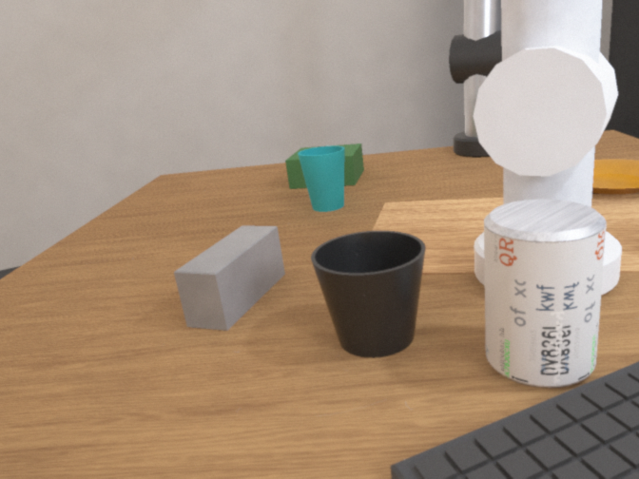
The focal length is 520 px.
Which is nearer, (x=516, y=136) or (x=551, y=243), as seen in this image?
(x=551, y=243)

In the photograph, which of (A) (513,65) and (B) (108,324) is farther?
(B) (108,324)

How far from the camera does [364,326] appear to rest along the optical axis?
37.7 cm

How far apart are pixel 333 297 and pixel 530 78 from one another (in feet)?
0.72

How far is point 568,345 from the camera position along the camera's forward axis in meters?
0.31

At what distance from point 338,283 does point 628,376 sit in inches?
7.60

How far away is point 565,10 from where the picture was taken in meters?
0.37

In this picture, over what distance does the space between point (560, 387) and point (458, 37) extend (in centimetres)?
77.6

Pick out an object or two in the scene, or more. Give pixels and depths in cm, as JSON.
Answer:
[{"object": "cup", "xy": [375, 297], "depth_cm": 36.2}, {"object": "plate", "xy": [629, 176], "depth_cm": 71.8}, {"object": "block", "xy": [230, 277], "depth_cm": 46.3}]

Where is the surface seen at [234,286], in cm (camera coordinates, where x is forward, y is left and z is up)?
(46.9, 7.6, -4.2)

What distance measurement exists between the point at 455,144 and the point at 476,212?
0.37m

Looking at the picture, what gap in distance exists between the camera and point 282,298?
507 millimetres

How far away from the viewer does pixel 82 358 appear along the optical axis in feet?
1.48

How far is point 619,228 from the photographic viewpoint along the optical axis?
55.6 centimetres

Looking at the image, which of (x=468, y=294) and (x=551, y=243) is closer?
(x=551, y=243)

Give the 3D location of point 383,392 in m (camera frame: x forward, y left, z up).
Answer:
(0.351, -0.044, -0.105)

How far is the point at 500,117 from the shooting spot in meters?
0.40

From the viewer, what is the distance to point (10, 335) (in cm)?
51.3
